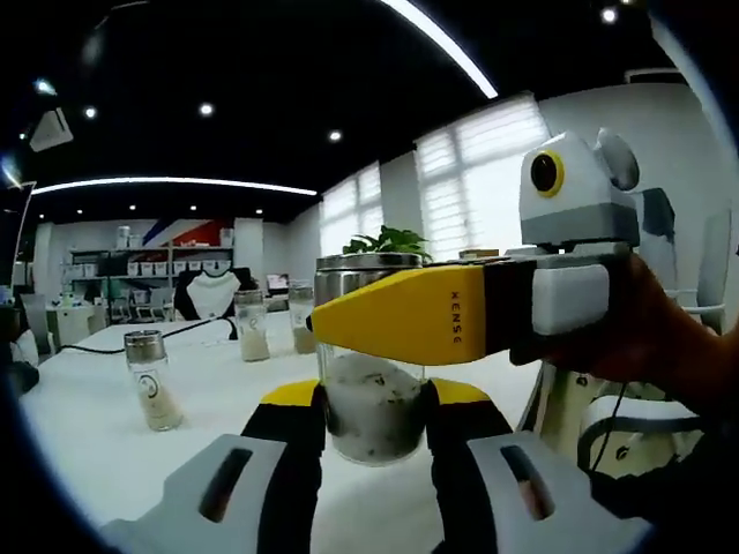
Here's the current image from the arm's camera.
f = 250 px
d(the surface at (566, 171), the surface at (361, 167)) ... 385.1cm
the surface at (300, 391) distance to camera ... 9.2cm
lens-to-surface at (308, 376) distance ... 29.6cm
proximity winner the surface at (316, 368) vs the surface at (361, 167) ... the surface at (316, 368)
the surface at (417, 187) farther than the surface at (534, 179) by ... 267.6cm
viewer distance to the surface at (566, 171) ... 8.6cm
